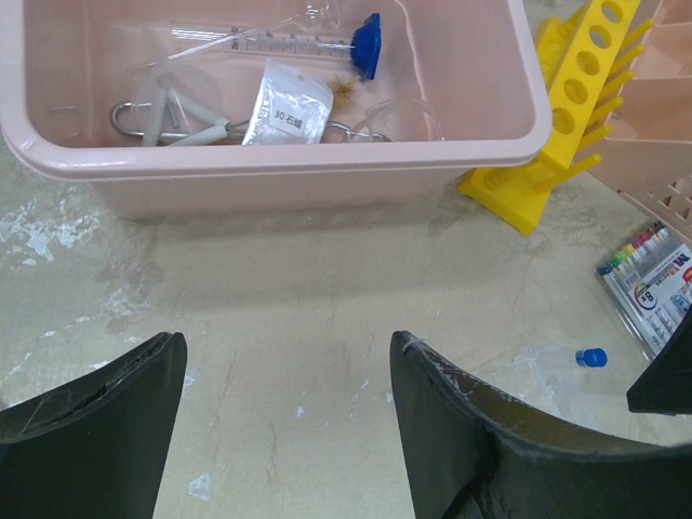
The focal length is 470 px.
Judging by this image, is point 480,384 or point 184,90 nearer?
point 480,384

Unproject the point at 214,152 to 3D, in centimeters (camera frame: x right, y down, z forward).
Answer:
(-6.2, -5.0, 21.5)

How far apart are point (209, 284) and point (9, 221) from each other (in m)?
0.146

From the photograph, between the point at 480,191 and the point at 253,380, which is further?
the point at 480,191

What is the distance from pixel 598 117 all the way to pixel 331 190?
0.258m

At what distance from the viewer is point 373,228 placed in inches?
15.47

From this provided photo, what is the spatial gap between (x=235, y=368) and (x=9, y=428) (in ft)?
0.892

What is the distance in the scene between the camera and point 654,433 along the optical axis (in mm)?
430

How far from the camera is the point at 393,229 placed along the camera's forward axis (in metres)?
0.398

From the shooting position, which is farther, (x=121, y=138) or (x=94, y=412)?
(x=121, y=138)

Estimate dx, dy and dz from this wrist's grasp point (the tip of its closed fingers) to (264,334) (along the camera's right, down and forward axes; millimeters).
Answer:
(-43, 30, 198)

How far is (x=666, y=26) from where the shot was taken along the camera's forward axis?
490 mm

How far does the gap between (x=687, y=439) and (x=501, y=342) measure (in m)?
0.203

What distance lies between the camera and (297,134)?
362 millimetres

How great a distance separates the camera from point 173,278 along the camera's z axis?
334 mm

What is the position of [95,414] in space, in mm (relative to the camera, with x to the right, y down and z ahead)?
(-46, 28, 81)

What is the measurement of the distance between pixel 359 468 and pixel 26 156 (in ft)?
0.961

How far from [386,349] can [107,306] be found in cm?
21.1

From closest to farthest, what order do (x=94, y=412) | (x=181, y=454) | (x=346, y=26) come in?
(x=94, y=412) < (x=181, y=454) < (x=346, y=26)

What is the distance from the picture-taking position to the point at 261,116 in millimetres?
348

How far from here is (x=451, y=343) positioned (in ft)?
1.279

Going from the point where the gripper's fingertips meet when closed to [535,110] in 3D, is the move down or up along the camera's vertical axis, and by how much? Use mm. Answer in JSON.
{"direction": "up", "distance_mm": 113}

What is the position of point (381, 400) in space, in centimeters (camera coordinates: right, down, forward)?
(2.6, 10.9, 36.1)

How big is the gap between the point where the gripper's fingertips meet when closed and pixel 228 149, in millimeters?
111

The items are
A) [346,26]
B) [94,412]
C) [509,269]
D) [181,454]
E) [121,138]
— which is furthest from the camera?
[509,269]

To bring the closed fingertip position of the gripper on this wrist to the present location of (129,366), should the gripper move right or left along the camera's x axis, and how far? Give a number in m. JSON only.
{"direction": "left", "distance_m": 0.031}

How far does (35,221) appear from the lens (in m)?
0.313
